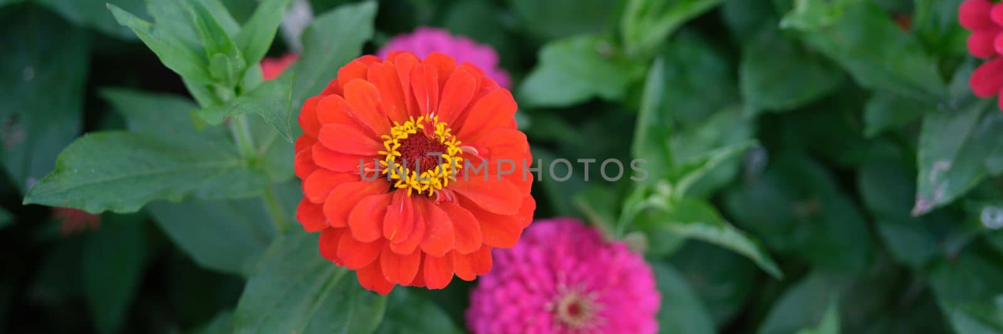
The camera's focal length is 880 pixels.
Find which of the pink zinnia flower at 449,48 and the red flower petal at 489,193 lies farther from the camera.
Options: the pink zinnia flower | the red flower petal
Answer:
the pink zinnia flower
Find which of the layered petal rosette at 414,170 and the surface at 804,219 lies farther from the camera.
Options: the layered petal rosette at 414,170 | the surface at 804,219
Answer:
the surface at 804,219
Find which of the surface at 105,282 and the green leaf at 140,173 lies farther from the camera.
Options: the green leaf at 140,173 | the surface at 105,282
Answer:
the surface at 105,282
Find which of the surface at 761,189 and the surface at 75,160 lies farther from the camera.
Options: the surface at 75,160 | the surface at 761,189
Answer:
the surface at 761,189
